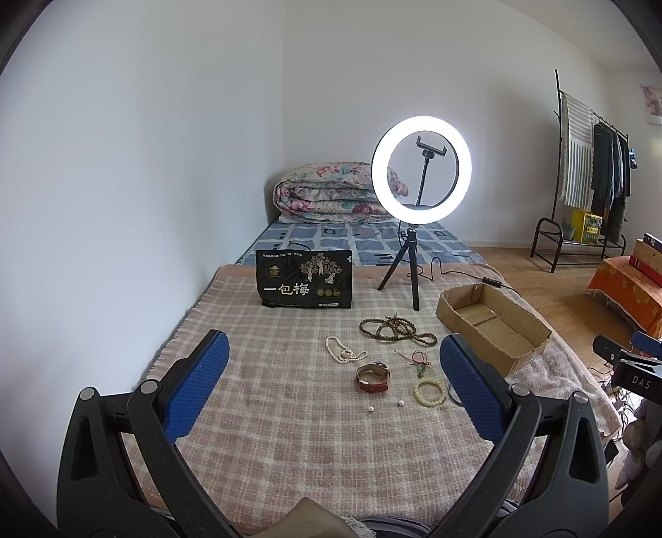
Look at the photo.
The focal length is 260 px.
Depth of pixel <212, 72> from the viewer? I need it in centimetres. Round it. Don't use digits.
fifty-seven centimetres

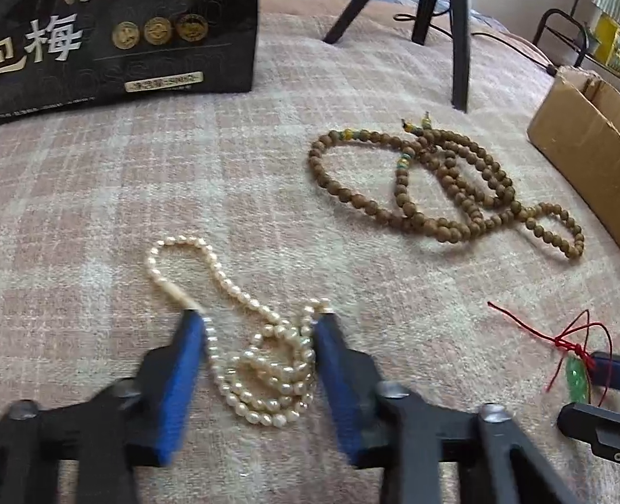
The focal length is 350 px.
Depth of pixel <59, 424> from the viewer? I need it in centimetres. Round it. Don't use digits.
six centimetres

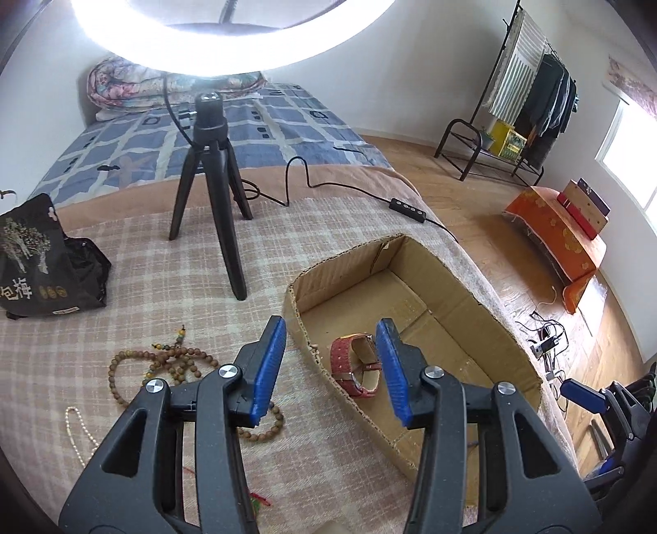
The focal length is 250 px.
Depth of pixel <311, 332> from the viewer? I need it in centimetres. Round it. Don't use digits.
twenty-four centimetres

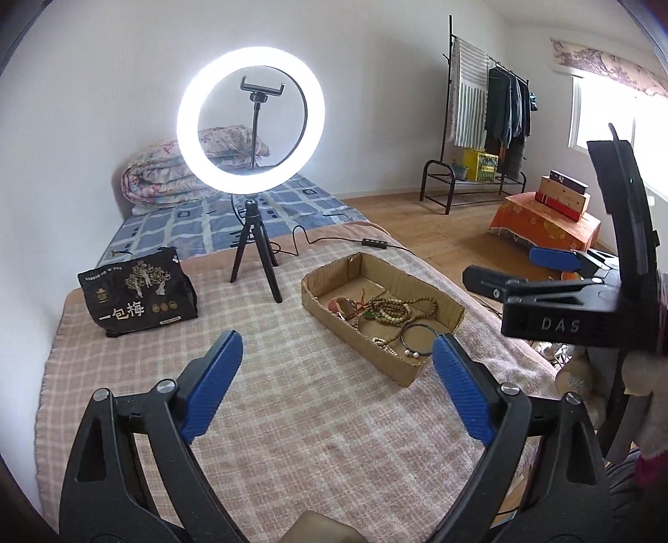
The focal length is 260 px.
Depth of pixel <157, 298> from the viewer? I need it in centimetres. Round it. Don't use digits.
thirty-nine centimetres

